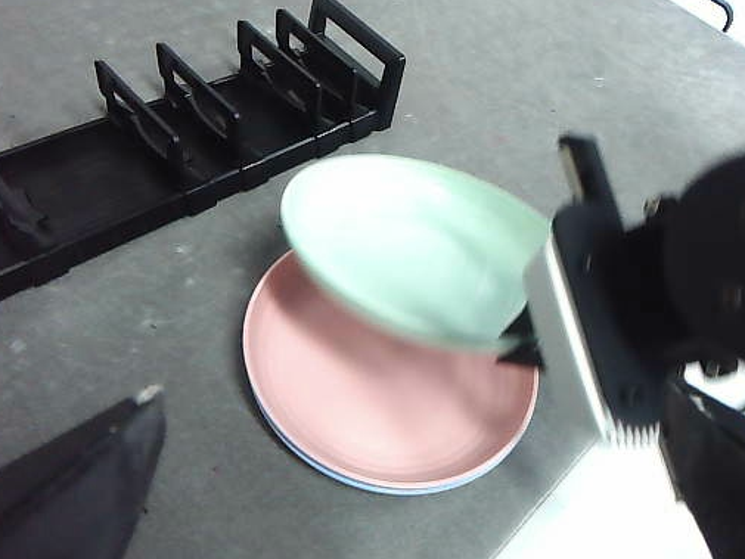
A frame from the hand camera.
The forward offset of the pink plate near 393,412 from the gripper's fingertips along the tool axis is 275 millimetres.
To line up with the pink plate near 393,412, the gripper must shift left.
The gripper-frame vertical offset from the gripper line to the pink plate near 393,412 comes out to 192 millimetres down.
